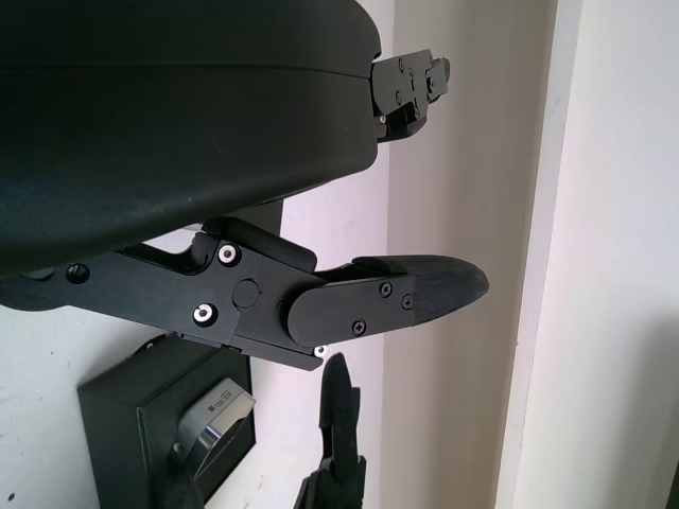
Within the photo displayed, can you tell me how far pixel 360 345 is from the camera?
51.6 centimetres

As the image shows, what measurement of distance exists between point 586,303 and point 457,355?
0.688ft

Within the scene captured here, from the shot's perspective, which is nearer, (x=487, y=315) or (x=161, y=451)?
(x=161, y=451)

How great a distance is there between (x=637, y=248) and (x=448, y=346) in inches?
12.13

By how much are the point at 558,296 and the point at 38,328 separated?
2.093ft

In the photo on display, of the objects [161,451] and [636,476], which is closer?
[161,451]

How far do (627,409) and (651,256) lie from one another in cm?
23.3

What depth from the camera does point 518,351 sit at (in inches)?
24.28

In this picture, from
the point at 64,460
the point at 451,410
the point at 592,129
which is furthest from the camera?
the point at 451,410

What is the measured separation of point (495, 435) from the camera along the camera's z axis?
2.261 feet

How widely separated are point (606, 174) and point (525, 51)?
0.20m

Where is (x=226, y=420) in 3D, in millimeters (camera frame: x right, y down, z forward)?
(-56, 85, 207)

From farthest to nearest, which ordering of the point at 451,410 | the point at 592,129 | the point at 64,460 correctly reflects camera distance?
the point at 451,410
the point at 592,129
the point at 64,460

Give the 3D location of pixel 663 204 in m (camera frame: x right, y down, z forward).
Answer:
(0.434, -0.063, 0.550)

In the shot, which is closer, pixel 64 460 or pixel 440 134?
pixel 64 460

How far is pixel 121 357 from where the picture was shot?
21.3 centimetres

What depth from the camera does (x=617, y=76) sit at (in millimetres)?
545

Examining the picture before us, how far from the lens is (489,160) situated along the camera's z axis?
62.2 cm

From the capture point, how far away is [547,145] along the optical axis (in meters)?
0.56

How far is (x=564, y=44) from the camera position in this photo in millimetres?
542

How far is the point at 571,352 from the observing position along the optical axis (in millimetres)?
626

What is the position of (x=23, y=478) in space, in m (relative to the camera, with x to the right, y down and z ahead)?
(-0.132, 0.095, 0.173)

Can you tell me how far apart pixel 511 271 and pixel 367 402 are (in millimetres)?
295
